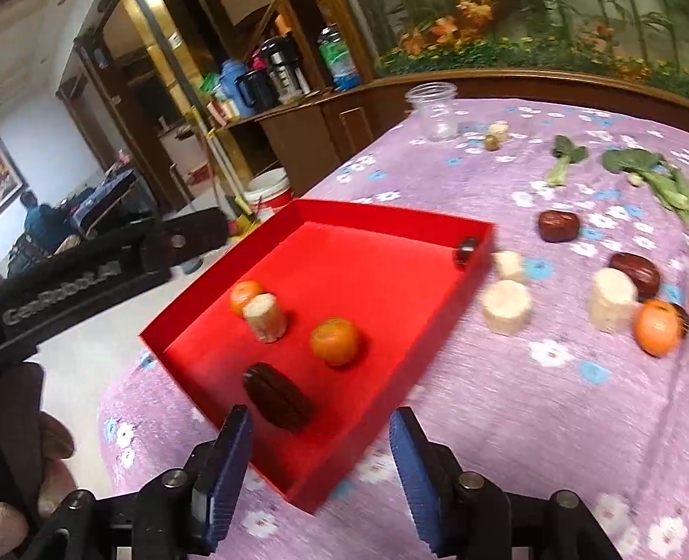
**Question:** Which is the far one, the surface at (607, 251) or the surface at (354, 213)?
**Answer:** surface at (354, 213)

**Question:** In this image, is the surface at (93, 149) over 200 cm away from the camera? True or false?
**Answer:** True

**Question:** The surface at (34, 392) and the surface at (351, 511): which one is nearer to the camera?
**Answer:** surface at (34, 392)

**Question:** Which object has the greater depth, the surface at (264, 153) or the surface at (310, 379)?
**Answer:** surface at (264, 153)

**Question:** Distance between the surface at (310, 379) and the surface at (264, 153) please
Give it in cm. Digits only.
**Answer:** 220.5

